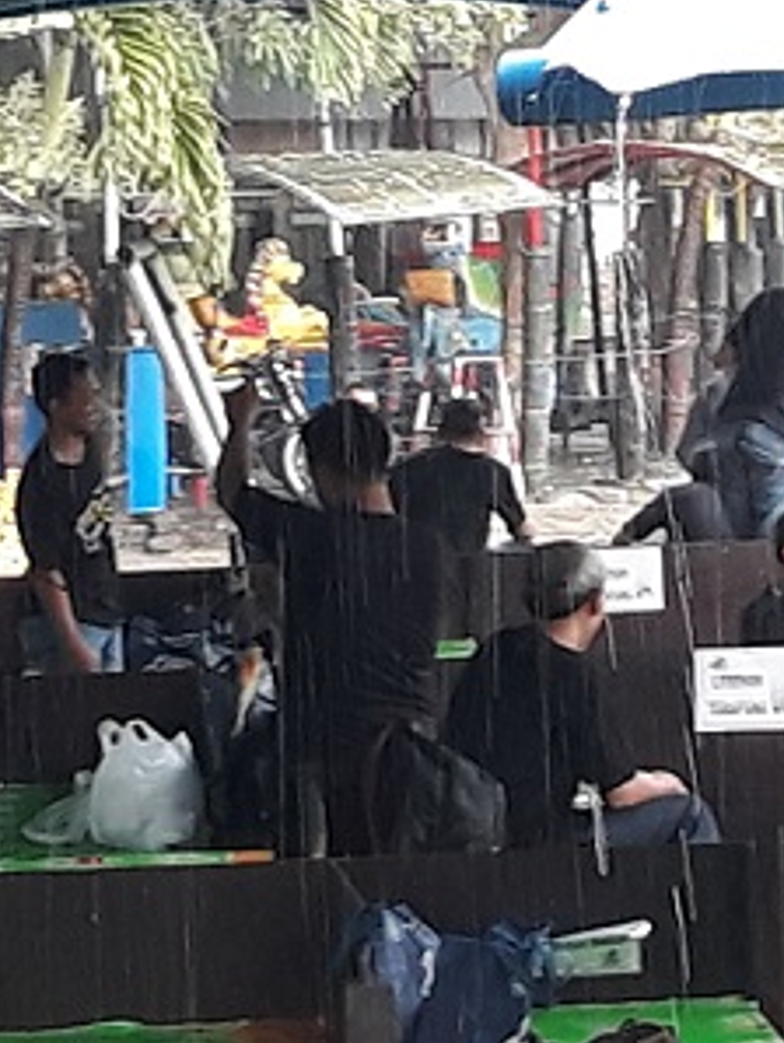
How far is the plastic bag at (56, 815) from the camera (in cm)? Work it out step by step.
Edges: (21, 830), (88, 830)
Physical size ≈ 16.1 cm
Size in the image = 88 − 21 = 67 px
Focal length ≈ 1810 px
Distance = focal length × physical size ÷ size in the image = 1810 × 16.1 ÷ 67 = 434.9 cm
